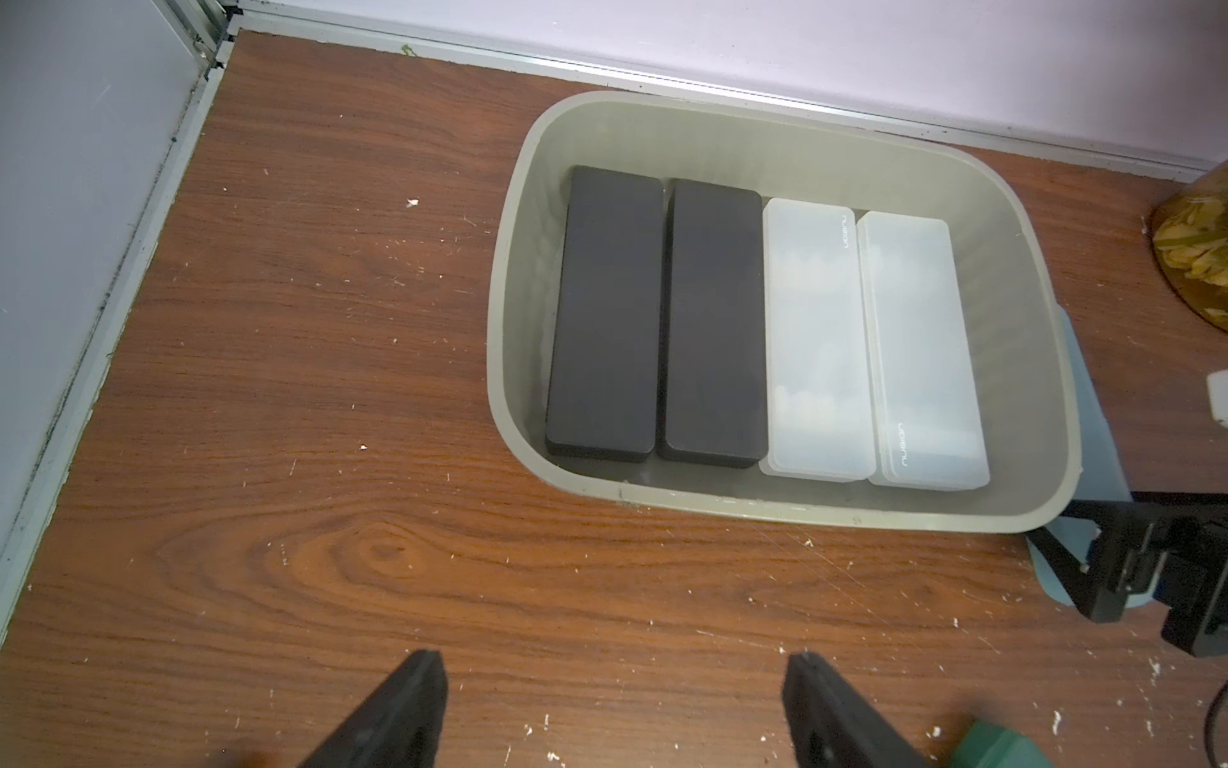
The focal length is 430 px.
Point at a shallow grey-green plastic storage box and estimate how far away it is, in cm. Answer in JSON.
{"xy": [671, 139], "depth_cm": 31.0}
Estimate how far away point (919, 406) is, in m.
0.287
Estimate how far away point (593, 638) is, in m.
0.260
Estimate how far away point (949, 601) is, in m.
0.287
